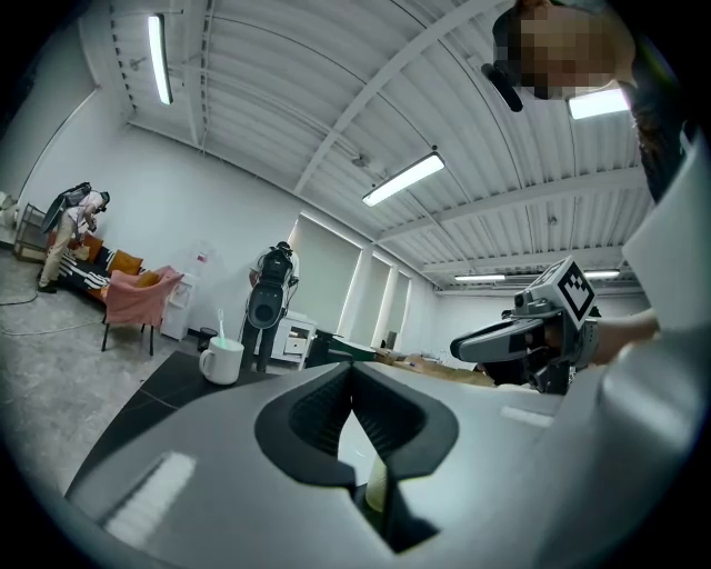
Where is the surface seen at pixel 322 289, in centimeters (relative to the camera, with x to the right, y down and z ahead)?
(-51.9, 17.4, 315.0)

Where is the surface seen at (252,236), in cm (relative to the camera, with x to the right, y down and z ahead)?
(-152.5, -69.4, 238.1)

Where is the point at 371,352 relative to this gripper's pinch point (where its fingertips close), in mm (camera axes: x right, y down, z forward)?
(384, 1273, 2800)

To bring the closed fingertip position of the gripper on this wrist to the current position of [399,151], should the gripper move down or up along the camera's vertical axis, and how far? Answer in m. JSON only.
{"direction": "up", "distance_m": 1.551}

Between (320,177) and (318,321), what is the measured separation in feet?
8.207

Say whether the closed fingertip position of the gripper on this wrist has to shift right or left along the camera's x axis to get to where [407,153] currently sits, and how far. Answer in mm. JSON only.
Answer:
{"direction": "right", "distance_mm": 656}

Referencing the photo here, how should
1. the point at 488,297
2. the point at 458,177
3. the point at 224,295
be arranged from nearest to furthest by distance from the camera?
the point at 458,177, the point at 224,295, the point at 488,297

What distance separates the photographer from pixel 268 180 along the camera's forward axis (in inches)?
98.48

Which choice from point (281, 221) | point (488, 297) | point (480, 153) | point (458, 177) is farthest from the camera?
point (488, 297)

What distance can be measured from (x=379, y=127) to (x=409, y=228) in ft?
5.805

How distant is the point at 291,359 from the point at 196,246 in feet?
6.842

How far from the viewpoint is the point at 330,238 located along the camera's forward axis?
3274 millimetres

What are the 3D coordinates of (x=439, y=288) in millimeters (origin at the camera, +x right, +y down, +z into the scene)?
(2749, 249, 4814)

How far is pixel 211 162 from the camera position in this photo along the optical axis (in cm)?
192.9

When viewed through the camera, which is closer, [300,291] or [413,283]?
[300,291]

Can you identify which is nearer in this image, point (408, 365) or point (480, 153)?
point (480, 153)

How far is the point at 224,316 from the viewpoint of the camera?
6.863 ft

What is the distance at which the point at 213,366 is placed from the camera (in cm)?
28.4

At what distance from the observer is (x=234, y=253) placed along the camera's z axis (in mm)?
2221

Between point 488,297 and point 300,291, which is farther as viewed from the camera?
point 488,297

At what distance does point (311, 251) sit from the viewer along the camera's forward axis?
119.18 inches

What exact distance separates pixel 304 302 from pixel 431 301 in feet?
12.514

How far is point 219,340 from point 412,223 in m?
3.074

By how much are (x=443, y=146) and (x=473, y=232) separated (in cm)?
175.3

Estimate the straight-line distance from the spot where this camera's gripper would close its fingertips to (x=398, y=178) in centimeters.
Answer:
201.4

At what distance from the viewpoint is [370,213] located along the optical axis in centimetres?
300.4

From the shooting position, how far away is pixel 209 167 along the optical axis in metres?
1.917
